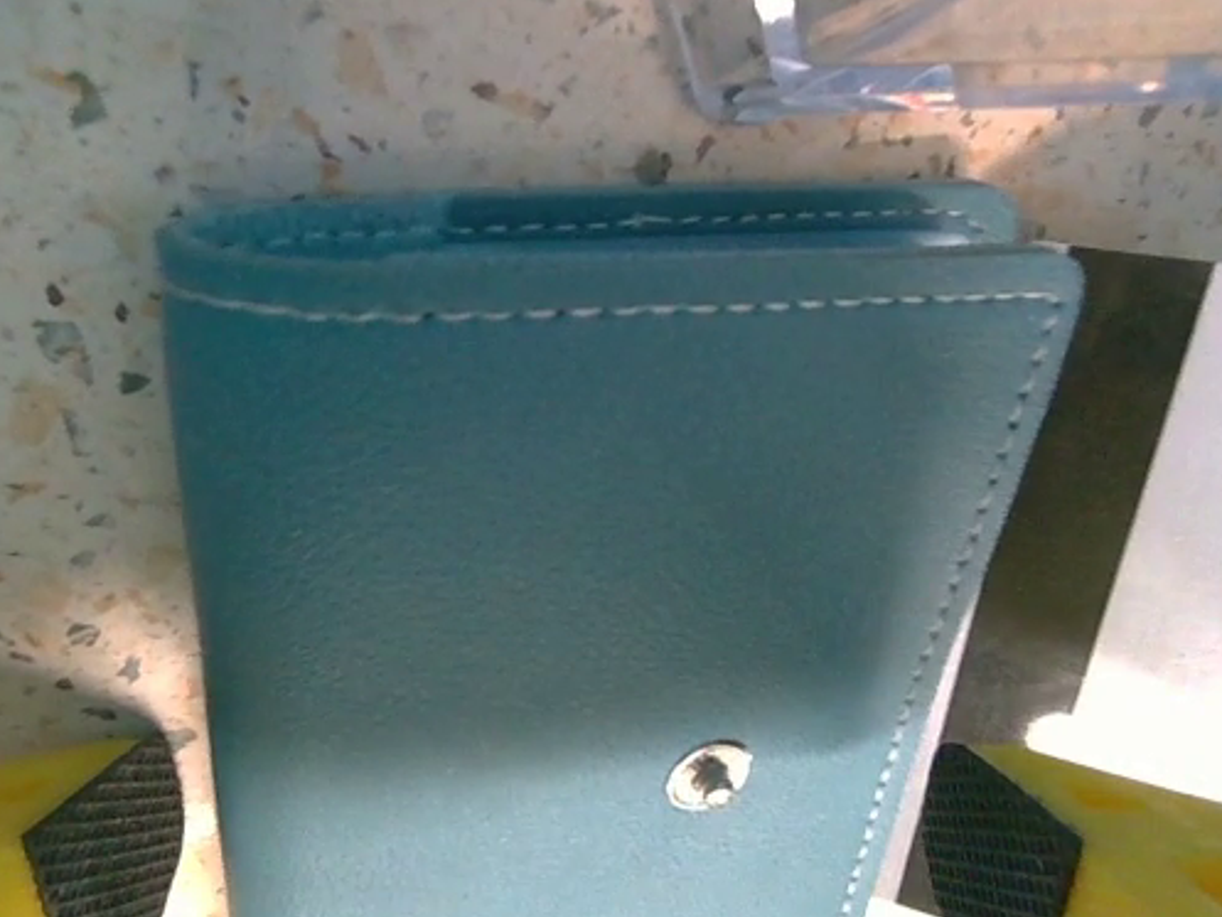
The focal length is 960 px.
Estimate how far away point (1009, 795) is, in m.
0.079
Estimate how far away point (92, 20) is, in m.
0.064
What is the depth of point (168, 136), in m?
0.069
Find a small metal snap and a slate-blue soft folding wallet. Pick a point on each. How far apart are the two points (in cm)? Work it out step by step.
Small metal snap: at (709, 778), depth ≈ 9.4 cm
Slate-blue soft folding wallet: at (581, 488), depth ≈ 7.4 cm
Offset across the image ≈ 3.3 cm
Depth offset = 9.4 - 7.4 = 2.0 cm
Total distance = √(offset across the image² + depth offset²) = √(3.3² + 2.0²) = 3.9 cm
